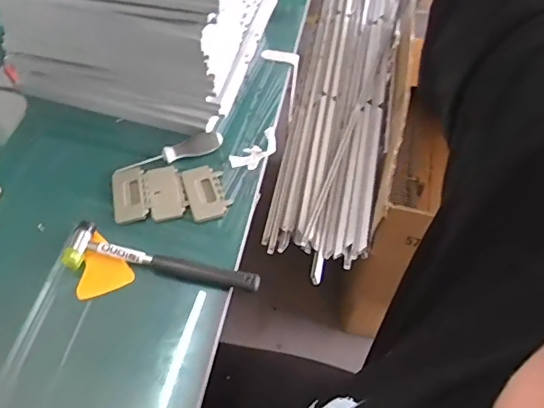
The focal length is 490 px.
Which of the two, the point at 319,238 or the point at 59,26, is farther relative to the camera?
the point at 319,238

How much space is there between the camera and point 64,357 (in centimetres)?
68.5

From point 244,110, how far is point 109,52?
10.35 inches

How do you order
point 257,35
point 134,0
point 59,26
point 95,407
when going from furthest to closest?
point 257,35, point 95,407, point 59,26, point 134,0

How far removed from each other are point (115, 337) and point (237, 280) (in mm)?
245

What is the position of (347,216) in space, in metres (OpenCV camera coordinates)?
(0.124, 0.021, 0.863)

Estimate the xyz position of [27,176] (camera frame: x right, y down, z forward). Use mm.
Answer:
(-449, -51, 855)

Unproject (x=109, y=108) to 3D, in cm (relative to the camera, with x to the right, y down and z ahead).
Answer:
(-25.3, -14.8, 73.8)

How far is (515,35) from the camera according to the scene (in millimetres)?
329

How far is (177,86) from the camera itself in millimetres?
662

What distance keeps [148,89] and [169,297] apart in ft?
1.005

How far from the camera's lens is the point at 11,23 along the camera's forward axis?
644 mm

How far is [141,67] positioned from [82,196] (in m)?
0.357

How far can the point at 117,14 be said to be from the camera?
56.9 centimetres

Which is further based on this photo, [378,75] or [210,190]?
[378,75]

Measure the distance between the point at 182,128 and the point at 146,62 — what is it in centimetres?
12.9

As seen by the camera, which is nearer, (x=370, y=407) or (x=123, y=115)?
(x=370, y=407)

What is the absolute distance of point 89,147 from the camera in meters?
0.862

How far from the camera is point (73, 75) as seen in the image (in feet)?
2.289

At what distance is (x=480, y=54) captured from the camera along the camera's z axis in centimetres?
35.6

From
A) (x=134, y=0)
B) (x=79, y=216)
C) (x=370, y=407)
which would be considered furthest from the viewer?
(x=79, y=216)

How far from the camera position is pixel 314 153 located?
94.4 centimetres

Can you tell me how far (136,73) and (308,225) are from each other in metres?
0.380
